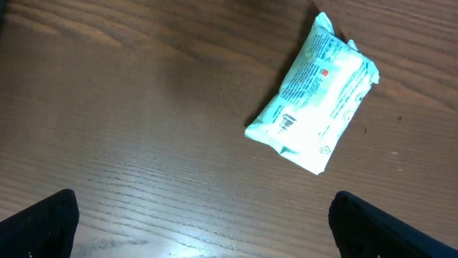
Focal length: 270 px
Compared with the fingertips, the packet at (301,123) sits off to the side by 4 inches right.
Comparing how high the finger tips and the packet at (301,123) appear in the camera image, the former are lower.
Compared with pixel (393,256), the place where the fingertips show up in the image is higher.
